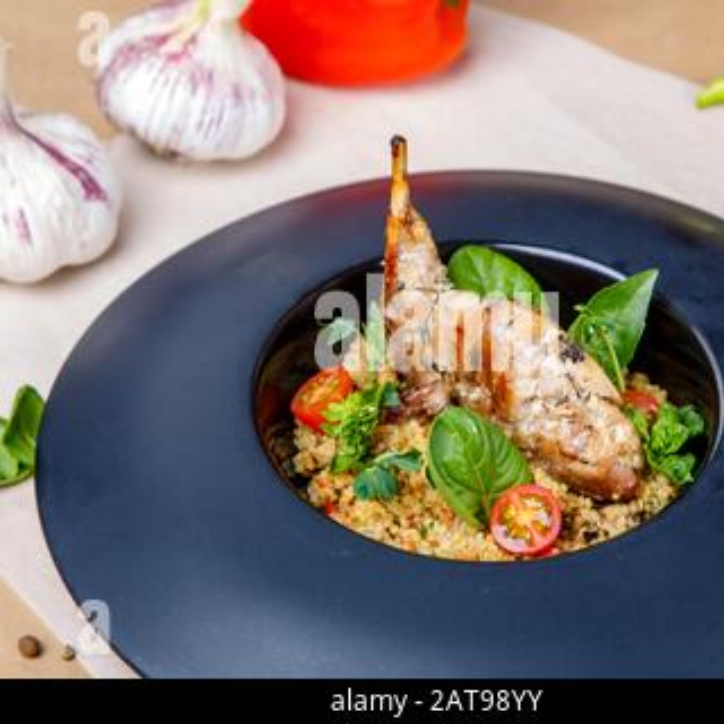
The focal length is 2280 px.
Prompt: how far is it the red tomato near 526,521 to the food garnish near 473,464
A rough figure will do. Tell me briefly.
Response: It comes to 1 in.

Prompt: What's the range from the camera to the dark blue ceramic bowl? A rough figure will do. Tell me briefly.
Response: It's 26 in away.

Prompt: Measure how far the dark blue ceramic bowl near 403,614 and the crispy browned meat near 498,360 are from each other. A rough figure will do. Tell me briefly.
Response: They're about 4 in apart.

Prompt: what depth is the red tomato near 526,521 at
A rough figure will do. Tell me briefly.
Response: Roughly 28 in.

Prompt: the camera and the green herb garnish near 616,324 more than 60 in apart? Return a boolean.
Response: false

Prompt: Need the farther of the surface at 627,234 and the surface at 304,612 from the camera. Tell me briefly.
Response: My answer is the surface at 627,234.

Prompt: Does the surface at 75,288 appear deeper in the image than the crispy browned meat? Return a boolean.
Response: true

